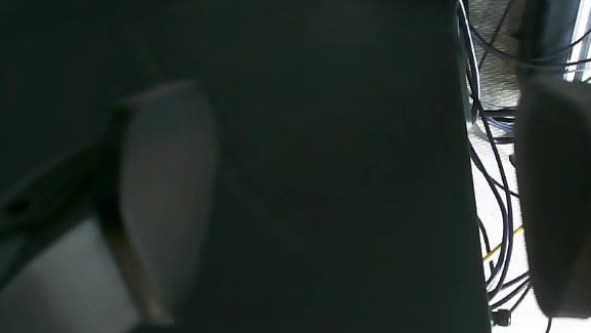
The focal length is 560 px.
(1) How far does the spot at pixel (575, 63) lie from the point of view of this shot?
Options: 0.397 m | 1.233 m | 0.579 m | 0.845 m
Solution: 0.579 m
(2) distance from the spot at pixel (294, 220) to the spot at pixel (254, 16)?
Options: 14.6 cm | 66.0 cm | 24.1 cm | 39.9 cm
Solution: 24.1 cm
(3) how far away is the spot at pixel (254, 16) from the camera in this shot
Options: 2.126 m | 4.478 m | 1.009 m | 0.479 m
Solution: 0.479 m
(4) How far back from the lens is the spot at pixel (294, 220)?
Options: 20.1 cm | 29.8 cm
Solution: 29.8 cm
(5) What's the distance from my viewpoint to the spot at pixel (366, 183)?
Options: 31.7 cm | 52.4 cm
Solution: 31.7 cm
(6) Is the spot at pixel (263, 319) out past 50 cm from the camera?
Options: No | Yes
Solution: No
